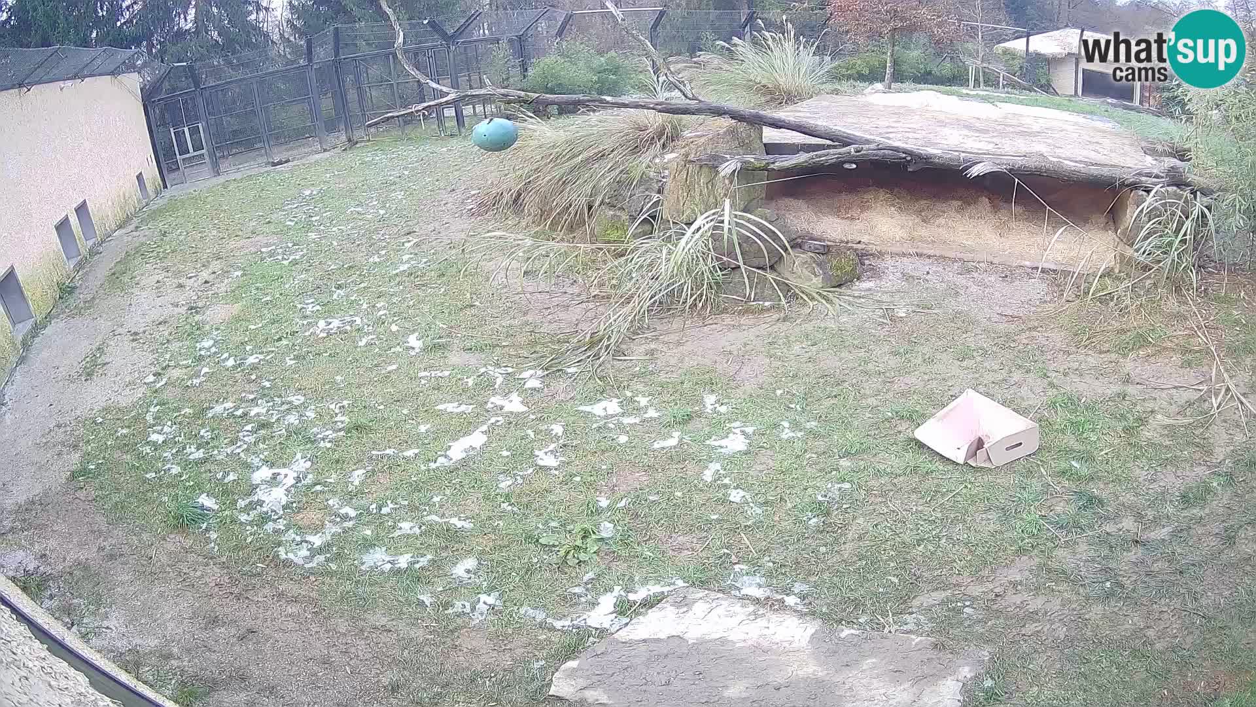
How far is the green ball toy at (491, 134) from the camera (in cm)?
535.2
